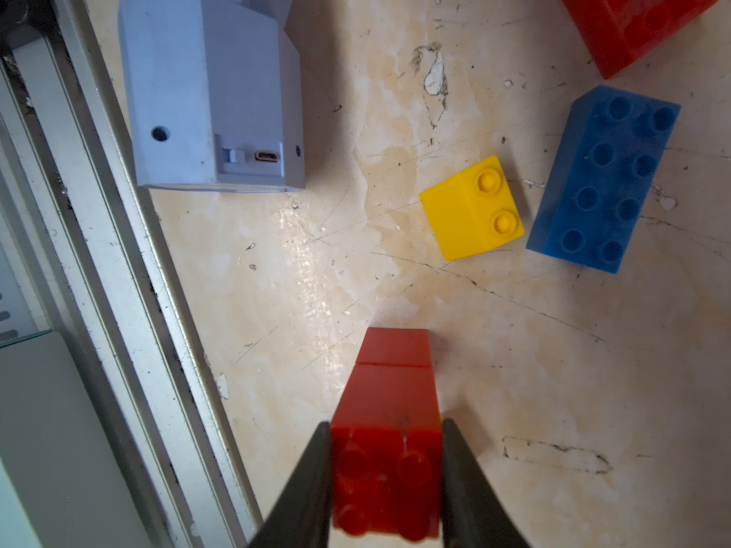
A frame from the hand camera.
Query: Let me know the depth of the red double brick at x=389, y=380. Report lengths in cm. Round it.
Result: 11 centimeters
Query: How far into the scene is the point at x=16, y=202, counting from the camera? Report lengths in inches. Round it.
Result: 7 inches
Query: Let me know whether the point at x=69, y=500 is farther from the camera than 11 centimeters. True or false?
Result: true
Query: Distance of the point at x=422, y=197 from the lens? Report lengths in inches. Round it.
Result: 5 inches
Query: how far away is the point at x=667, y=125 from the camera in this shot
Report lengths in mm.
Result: 112 millimeters
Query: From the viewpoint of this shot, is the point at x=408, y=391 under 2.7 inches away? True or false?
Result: false
